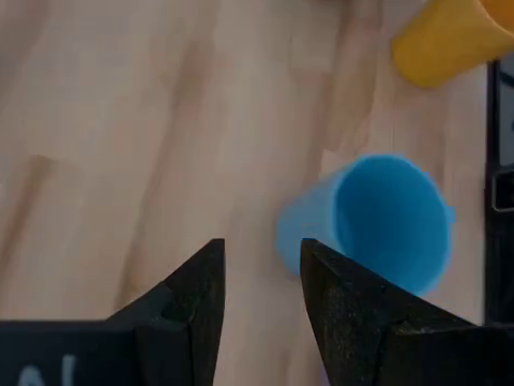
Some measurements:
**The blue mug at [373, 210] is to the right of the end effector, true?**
yep

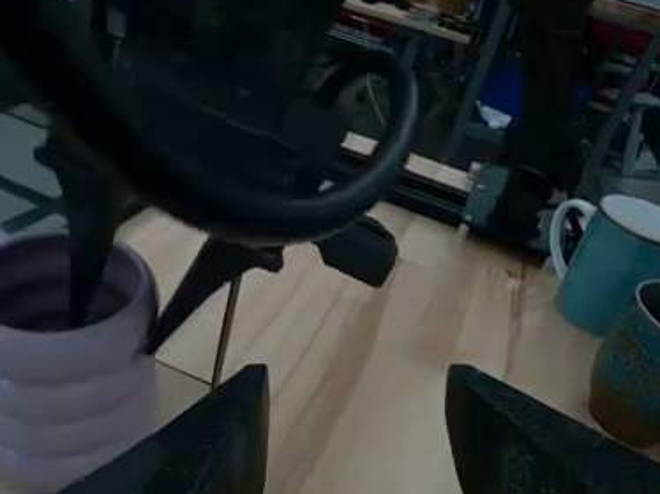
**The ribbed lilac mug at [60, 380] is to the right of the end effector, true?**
nope

